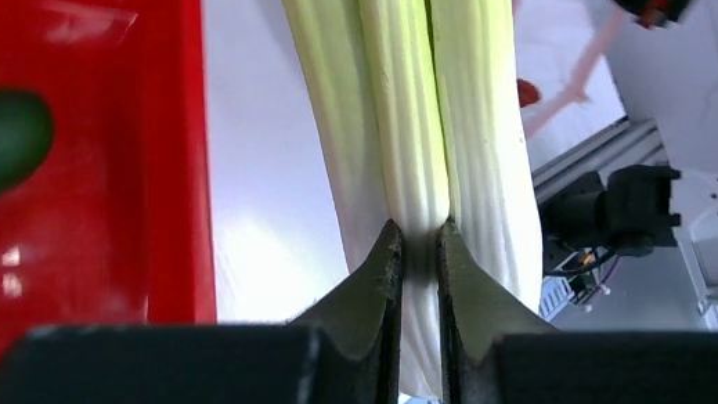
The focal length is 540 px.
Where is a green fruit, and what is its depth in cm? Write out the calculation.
Pixel: (6, 139)
Edge pixels: (17, 90), (17, 184)
Size in pixels = 184 - 90 = 94 px
Real size ≈ 5.1 cm
Distance = focal length × real size / size in pixels = 540 × 5.1 / 94 = 29.3 cm
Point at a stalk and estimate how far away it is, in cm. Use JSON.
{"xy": [412, 40], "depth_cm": 11.8}
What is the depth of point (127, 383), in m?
0.032
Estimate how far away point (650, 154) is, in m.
0.824
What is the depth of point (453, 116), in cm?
12.8
